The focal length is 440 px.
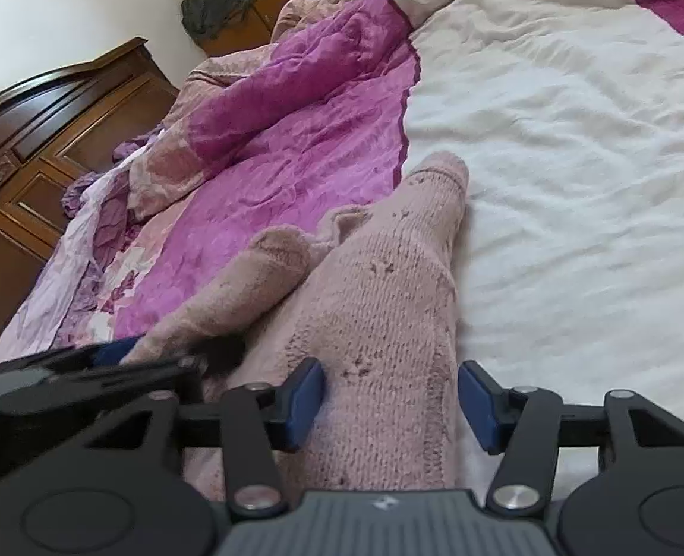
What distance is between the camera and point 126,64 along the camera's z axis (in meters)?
1.61

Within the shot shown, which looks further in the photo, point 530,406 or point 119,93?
point 119,93

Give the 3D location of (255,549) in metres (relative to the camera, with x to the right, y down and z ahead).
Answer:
(-0.012, 0.034, 0.048)

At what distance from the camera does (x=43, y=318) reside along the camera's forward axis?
61.5 cm

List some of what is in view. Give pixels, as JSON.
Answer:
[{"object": "carved dark wardrobe", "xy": [12, 160]}]

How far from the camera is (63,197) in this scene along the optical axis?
1.11 meters

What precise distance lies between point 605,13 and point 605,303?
36.6 cm

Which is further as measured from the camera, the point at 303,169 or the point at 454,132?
the point at 303,169

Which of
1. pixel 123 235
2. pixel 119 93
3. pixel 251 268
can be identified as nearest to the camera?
pixel 251 268

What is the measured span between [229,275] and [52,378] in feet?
0.34

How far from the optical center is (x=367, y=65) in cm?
57.1

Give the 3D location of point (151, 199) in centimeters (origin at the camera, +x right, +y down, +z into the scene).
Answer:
(-35.0, -13.9, 75.0)

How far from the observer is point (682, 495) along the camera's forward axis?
4.5 cm

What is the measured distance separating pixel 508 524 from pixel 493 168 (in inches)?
10.08

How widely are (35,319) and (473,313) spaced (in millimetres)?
701

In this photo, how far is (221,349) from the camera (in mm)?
214

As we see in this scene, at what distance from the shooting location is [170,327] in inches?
8.44

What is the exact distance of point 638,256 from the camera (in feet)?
0.53
